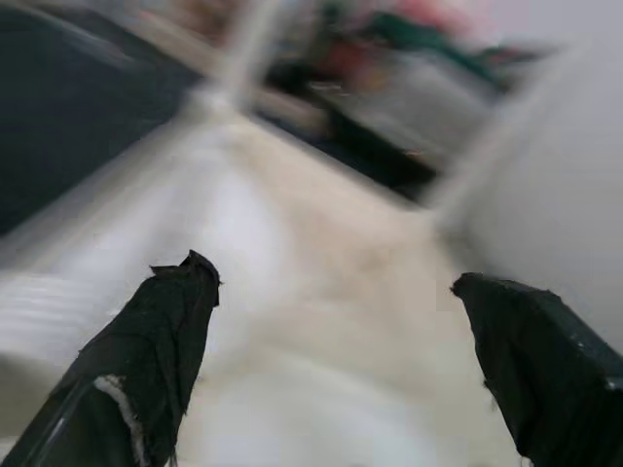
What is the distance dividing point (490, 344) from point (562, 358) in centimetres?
2.3

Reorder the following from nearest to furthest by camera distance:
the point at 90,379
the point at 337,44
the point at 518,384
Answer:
the point at 90,379 < the point at 518,384 < the point at 337,44

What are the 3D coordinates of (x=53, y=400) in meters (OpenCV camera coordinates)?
(-0.036, 0.023, 0.054)

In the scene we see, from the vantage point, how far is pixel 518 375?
77mm

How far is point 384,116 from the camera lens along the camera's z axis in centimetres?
84.0

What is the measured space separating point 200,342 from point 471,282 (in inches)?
2.62

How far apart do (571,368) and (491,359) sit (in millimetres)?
25

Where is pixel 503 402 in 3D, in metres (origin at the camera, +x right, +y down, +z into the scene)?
(0.039, 0.035, 0.083)

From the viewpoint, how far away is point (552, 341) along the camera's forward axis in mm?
69

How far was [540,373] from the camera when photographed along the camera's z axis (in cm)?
7.1

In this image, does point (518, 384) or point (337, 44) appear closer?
point (518, 384)

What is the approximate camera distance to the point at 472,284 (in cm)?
9.9

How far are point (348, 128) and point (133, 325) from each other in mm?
812

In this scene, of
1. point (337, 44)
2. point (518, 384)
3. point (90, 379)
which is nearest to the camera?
point (90, 379)

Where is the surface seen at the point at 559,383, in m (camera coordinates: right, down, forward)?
(0.041, 0.025, 0.067)

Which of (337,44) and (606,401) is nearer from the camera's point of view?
(606,401)

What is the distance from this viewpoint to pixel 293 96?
881mm

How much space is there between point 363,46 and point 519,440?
911 millimetres

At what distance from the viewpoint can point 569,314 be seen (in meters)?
0.07

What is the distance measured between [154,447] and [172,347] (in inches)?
0.63

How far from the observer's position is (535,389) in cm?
7.2

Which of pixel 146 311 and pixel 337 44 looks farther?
pixel 337 44

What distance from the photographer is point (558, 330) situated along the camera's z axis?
0.07 metres
